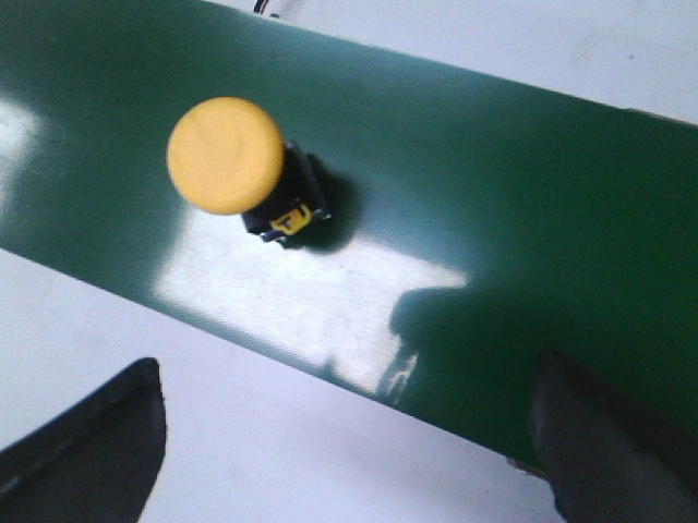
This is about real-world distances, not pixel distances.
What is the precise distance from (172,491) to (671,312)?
270 mm

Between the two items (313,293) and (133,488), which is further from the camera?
(313,293)

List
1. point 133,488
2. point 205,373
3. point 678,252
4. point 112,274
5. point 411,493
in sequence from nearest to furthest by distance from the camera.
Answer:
1. point 133,488
2. point 678,252
3. point 112,274
4. point 411,493
5. point 205,373

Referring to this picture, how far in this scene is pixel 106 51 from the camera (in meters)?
0.263

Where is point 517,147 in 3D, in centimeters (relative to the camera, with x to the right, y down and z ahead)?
(7.1, -4.2, 22.4)

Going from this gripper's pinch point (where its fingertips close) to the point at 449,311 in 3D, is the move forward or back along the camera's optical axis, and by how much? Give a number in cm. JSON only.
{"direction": "forward", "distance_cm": 10.6}

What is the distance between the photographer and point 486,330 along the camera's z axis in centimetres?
21.9

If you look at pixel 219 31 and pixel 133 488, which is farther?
pixel 219 31

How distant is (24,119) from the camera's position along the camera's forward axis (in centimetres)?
26.7

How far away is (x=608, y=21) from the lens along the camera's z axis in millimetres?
291

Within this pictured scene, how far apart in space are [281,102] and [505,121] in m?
0.098

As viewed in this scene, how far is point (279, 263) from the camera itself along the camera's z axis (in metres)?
0.237

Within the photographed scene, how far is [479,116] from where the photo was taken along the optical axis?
22.8 cm

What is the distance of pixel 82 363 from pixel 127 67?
0.178 metres

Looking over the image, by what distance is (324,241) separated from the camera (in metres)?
0.235

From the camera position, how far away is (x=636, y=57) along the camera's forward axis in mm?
285

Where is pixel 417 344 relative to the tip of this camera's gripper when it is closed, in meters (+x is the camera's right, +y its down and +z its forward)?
(0.027, 0.008, 0.107)

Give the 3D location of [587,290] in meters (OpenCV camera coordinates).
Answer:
(0.096, 0.017, 0.214)

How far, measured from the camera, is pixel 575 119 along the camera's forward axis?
22.1 cm

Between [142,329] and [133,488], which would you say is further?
[142,329]

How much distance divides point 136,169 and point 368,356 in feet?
0.454

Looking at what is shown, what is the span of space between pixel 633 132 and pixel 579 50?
96 mm

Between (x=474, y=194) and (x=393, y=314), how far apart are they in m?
0.061

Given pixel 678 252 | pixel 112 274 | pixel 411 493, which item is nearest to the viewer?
pixel 678 252

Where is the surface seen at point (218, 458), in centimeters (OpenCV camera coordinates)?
(-7.2, 11.9, 30.6)

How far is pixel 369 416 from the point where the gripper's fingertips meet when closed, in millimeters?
187

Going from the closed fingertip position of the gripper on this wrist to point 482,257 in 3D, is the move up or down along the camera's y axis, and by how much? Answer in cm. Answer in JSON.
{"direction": "up", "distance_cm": 2.8}
